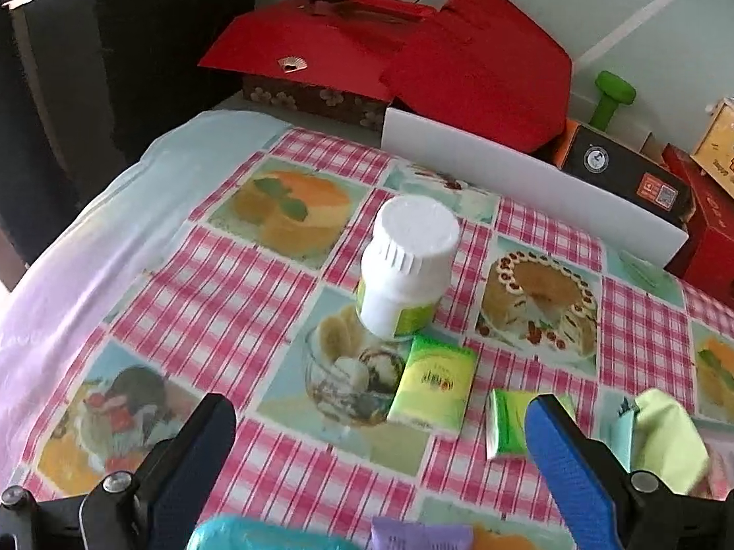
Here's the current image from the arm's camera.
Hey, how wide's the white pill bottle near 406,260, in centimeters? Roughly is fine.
Around 6 centimeters

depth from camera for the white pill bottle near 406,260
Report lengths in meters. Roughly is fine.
Around 0.22 meters

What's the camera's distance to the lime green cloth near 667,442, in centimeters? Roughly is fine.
Around 22 centimeters

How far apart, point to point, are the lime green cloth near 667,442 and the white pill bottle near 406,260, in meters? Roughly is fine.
Around 0.23 meters

